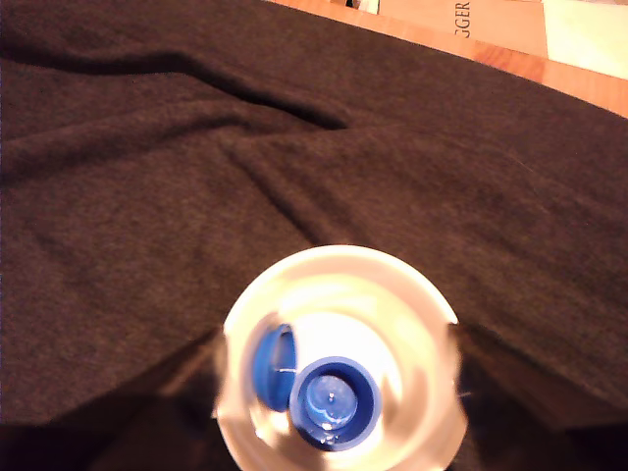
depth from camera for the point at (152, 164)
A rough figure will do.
~248mm
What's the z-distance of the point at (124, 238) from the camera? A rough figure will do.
~233mm
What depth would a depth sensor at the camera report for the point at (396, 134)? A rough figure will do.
~256mm
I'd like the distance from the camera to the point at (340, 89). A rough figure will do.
~267mm
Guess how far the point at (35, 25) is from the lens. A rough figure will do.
~274mm
